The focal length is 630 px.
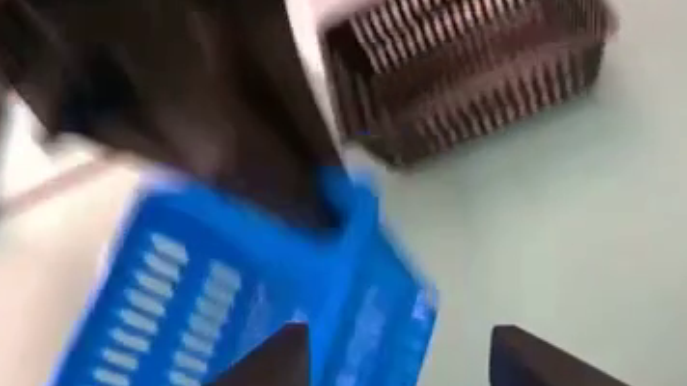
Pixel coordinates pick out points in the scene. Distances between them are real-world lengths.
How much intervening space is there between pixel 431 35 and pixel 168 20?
0.30m

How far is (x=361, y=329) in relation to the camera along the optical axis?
0.15 m

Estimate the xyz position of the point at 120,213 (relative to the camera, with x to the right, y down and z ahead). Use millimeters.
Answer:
(-175, 16, 492)

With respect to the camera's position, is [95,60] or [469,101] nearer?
[95,60]

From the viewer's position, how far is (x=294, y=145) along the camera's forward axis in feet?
0.51

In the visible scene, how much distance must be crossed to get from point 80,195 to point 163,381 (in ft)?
1.17

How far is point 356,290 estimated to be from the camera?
148mm

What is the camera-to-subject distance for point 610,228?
12.12 inches

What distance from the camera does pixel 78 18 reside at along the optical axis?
12.8 cm

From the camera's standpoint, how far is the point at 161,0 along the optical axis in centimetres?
13.9

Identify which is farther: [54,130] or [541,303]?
[541,303]

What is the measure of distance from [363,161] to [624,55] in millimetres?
164

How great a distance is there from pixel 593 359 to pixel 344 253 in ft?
0.60

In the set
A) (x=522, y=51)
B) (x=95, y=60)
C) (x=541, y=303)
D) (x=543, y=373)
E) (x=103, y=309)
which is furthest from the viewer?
(x=522, y=51)

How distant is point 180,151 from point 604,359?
0.22 metres

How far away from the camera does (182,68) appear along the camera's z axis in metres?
0.14

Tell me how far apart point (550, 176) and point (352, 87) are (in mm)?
133

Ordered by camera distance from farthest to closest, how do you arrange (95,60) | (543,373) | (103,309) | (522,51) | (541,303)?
(522,51) → (541,303) → (103,309) → (95,60) → (543,373)

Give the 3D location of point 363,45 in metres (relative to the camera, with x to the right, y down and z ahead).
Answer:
(0.013, -0.095, 0.414)

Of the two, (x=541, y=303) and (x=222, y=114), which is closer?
(x=222, y=114)

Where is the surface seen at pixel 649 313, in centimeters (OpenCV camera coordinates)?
(13.9, 5.5, 27.9)

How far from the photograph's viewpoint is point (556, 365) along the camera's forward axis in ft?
0.28

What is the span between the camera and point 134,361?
208 millimetres
